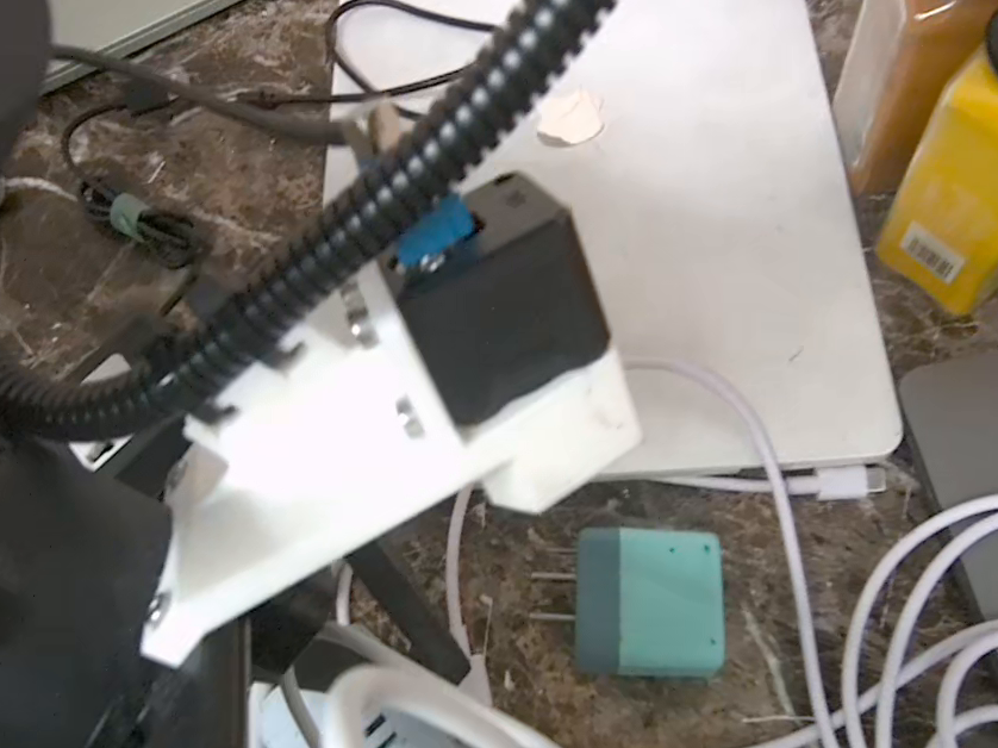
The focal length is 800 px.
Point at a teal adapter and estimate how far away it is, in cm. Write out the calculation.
Position in the image: (649, 577)
Opposite edges: (576, 601), (723, 605)
Apparent size = √((723 − 576)² + (605 − 601)²) = 147 px
True size ≈ 4.5 cm
Depth = focal length × true size ÷ apparent size = 800 × 4.5 ÷ 147 = 24.5 cm
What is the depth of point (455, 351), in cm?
12.3
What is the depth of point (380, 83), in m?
0.364
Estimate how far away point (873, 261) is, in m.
0.313
